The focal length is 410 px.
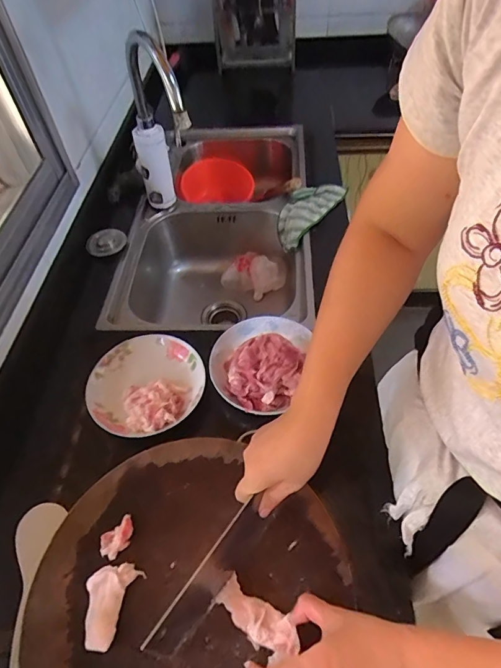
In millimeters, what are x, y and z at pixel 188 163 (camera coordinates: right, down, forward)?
(-172, -471, 1132)

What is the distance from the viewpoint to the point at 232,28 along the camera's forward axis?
4.127 feet

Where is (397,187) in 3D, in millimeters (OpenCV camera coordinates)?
(138, -137, 383)

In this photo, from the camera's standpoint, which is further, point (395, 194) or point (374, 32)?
point (374, 32)

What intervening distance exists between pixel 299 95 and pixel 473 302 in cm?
136.4

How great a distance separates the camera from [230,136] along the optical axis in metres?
1.161

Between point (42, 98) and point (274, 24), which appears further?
point (274, 24)

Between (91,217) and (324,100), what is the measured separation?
3.220ft

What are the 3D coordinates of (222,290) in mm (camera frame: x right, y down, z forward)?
(-70, -107, 1020)

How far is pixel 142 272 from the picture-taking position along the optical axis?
978 mm

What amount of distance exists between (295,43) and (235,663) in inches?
60.58

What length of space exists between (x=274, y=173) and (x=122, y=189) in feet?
1.502

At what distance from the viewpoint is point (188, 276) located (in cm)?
103.5

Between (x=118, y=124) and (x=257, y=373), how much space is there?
845 millimetres

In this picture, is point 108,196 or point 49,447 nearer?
point 49,447

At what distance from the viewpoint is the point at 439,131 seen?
0.923 feet

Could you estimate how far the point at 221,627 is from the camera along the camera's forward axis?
0.424m

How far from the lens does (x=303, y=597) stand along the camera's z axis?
404mm

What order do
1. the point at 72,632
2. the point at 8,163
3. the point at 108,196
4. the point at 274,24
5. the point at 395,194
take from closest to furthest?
the point at 395,194 → the point at 72,632 → the point at 8,163 → the point at 108,196 → the point at 274,24

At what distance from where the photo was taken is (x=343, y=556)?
0.462m

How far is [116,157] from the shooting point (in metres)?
1.006

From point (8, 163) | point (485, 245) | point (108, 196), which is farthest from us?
point (108, 196)

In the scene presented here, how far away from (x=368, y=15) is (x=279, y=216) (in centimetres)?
91.9
